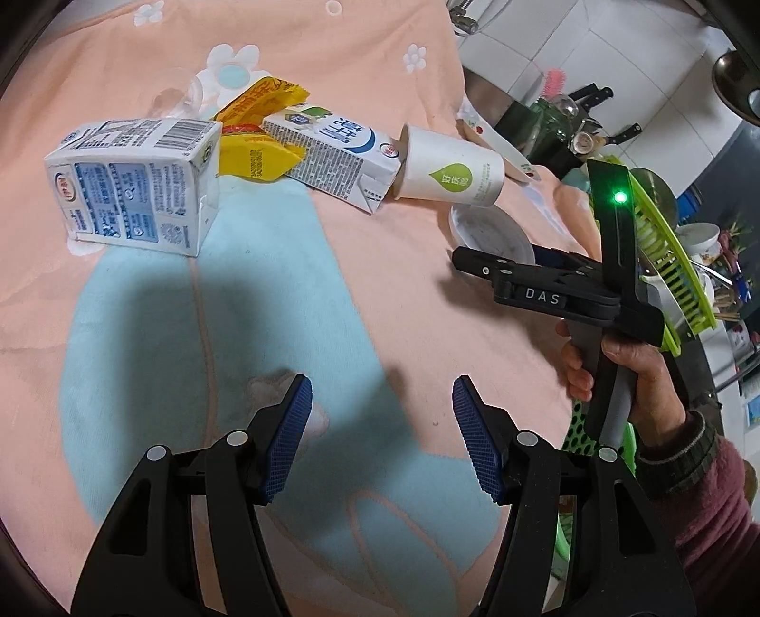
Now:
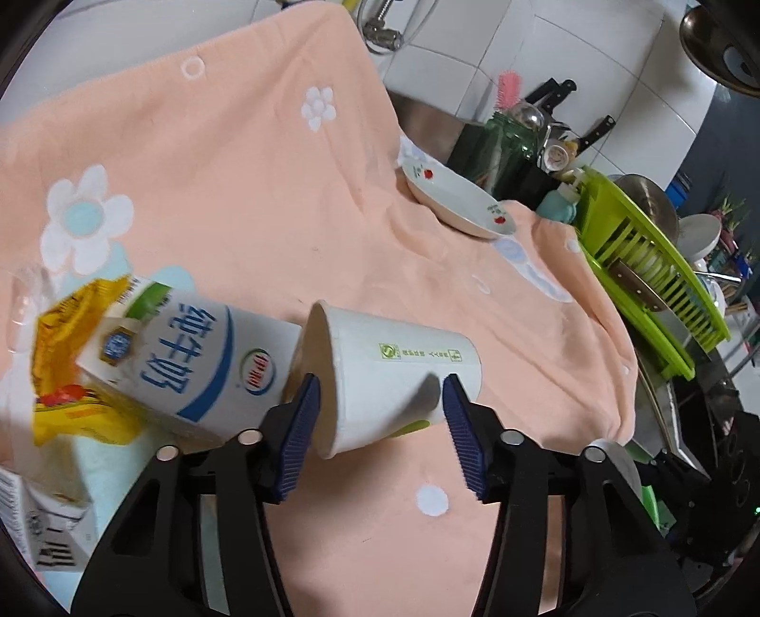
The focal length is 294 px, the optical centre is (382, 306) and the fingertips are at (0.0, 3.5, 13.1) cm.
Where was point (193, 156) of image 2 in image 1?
[323, 64]
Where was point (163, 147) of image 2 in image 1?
[304, 52]
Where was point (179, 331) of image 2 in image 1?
[341, 126]
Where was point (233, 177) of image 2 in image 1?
[348, 85]
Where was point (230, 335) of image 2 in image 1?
[373, 135]
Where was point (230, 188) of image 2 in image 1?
[344, 91]
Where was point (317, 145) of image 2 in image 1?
[408, 82]
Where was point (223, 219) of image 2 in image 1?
[339, 106]
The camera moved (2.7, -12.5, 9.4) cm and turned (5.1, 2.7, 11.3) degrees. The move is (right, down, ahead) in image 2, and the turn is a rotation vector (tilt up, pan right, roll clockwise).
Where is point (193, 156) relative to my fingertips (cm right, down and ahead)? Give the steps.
Same point in image 1: (323, 64)
Lens distortion: too large to triangulate
Depth by eye: about 19.5 cm
Right of the camera: about -16.8 cm
Down from the camera: about -13.3 cm
Offset = (right, down, depth) - fingertips = (-16.8, -13.3, 19.5) - (0.0, 3.5, 13.1) = (-16.8, -16.8, 6.4) cm
Would the fingertips close on that exact spot? no
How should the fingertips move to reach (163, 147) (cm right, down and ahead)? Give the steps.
Same point in image 1: (304, 52)
Lens distortion: too large to triangulate
Depth by eye: about 17.2 cm
Right of the camera: about -19.0 cm
Down from the camera: about -13.8 cm
Offset = (right, down, depth) - fingertips = (-19.0, -13.8, 17.2) - (0.0, 3.5, 13.1) = (-19.0, -17.3, 4.1) cm
Would the fingertips close on that exact spot? no
